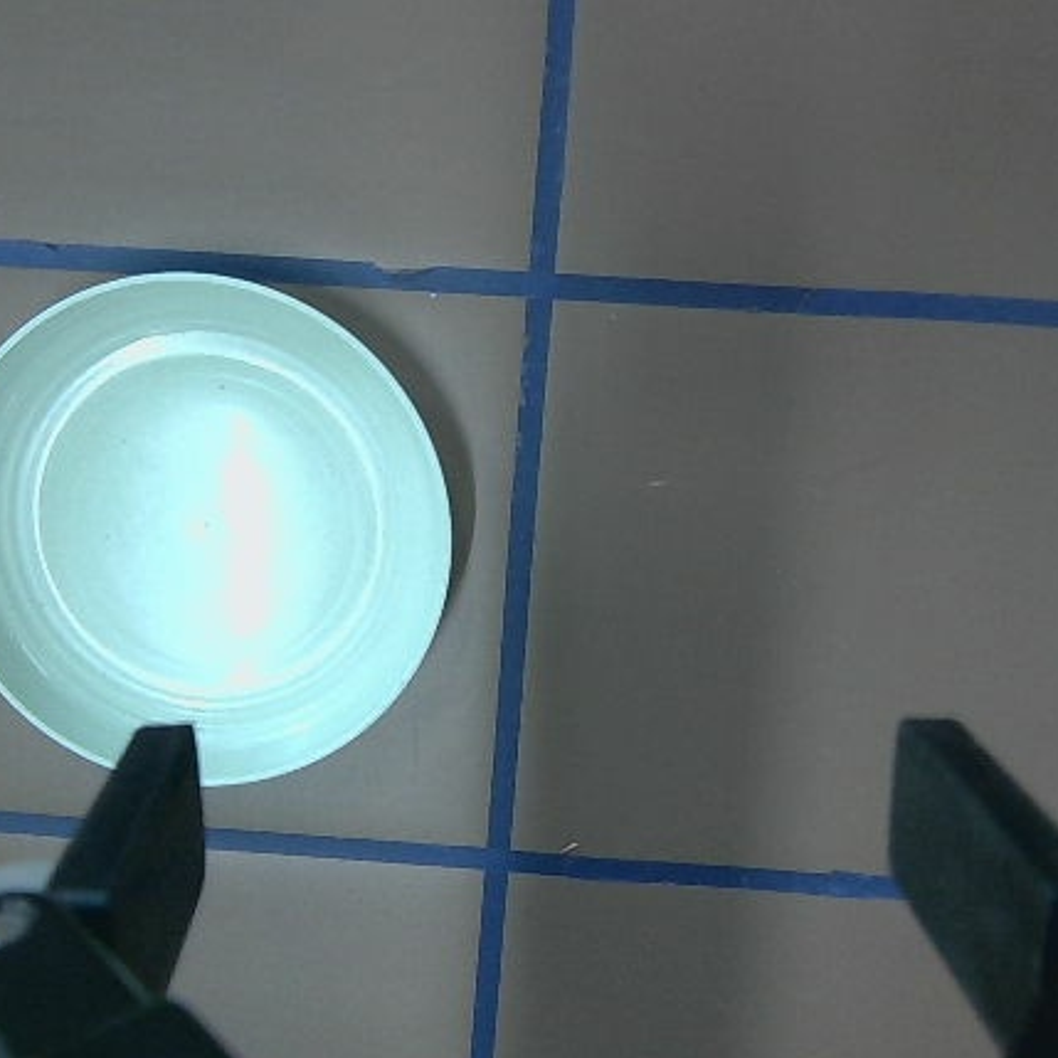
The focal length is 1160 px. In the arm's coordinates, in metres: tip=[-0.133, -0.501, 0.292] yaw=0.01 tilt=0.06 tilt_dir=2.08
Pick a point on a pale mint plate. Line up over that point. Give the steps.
Pale mint plate: pixel (196, 524)
Spot straight below the gripper: (528, 449)
Offset right in the picture ≈ -0.129 m
Offset up in the picture ≈ -0.028 m
Picture right, in the arm's axes = (cos(yaw), sin(yaw)) = (cos(0.01), sin(0.01)) = (1.000, 0.010)
Picture up, in the arm's axes = (-sin(yaw), cos(yaw)) = (-0.010, 1.000)
Move = offset right · picture right + offset up · picture up = -0.129 · (1.000, 0.010) + (-0.028) · (-0.010, 1.000) = (-0.129, -0.029) m
Goal = tip + move = (-0.133, -0.501) + (-0.129, -0.029) = (-0.262, -0.530) m
Distance to move = √((-0.129)² + (-0.029)²) = 0.132 m
Lined up before the move (within 0.02 m)? 0.132 ≥ 0.02, so no
